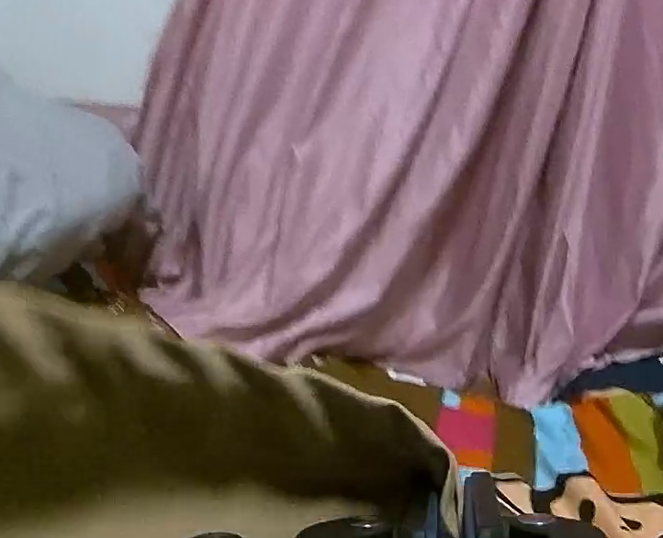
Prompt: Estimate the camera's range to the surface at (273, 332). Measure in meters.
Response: 1.178m

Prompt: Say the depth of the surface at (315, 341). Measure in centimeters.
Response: 120.3cm

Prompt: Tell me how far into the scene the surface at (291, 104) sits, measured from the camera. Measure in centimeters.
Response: 137.8cm

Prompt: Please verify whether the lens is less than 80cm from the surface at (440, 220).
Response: No

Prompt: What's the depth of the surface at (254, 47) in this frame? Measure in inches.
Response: 55.7in

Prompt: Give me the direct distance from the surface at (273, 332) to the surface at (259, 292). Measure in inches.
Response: 3.5in

